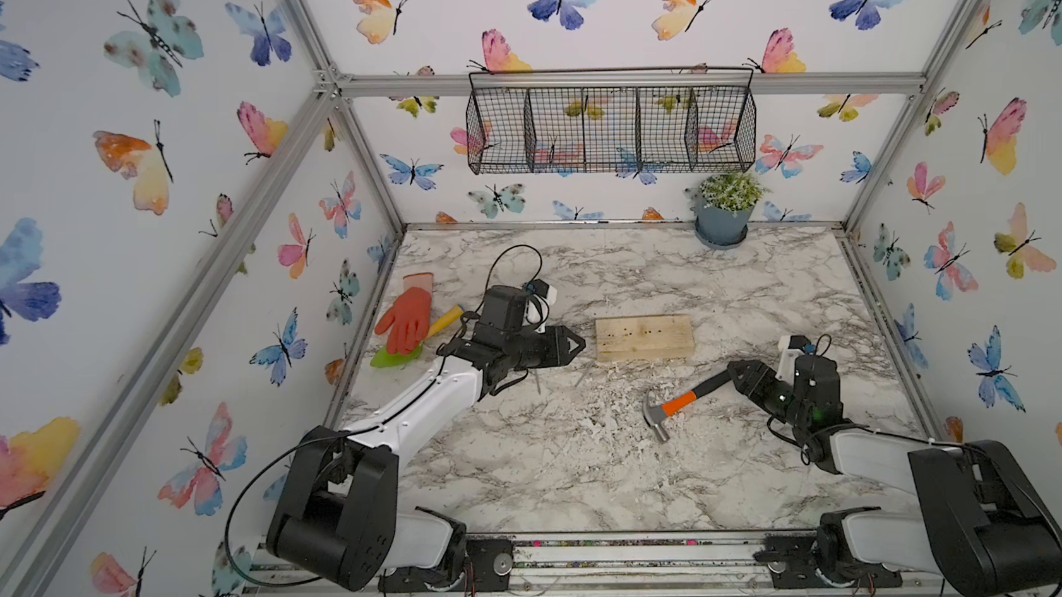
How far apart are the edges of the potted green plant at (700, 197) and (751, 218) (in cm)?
12.7
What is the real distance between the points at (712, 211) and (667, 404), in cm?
45.5
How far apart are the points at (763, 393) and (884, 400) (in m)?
0.303
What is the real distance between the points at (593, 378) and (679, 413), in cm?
18.3
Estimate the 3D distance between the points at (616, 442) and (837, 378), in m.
0.401
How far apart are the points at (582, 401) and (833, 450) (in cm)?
45.1
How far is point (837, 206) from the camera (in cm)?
122.4
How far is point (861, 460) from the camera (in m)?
0.607
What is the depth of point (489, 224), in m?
1.279
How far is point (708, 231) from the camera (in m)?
1.175
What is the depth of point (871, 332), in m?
1.033
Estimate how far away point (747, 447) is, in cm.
87.7
